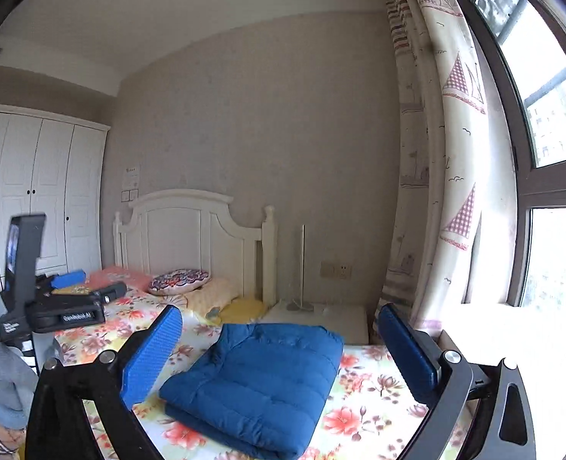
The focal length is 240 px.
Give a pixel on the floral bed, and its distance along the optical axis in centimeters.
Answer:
(371, 412), 32.3 centimeters

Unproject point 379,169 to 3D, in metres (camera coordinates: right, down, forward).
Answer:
(0.525, -0.332, 1.175)

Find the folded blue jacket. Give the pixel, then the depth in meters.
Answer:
(256,385), 0.298 meters

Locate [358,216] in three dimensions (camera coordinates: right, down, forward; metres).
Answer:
(0.407, -0.072, 1.228)

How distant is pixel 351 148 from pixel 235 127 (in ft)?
2.443

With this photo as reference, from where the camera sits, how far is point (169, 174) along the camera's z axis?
1.575m

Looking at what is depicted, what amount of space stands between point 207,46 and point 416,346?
2219mm

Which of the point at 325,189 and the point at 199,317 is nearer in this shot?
the point at 199,317

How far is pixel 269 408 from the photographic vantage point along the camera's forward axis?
0.844 ft

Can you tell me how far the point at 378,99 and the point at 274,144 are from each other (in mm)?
686

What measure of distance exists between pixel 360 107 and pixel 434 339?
1212 mm

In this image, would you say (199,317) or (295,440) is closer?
(295,440)

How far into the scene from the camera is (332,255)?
1.275 metres

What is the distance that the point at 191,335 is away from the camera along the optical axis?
0.620 meters

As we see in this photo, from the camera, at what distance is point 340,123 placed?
121.9 centimetres

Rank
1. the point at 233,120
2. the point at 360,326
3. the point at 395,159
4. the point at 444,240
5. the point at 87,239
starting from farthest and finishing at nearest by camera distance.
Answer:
the point at 87,239 > the point at 233,120 > the point at 395,159 > the point at 360,326 > the point at 444,240

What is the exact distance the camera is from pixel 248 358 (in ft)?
1.206

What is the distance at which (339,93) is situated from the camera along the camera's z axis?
1.205 m

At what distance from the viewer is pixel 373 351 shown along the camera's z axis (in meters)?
0.548
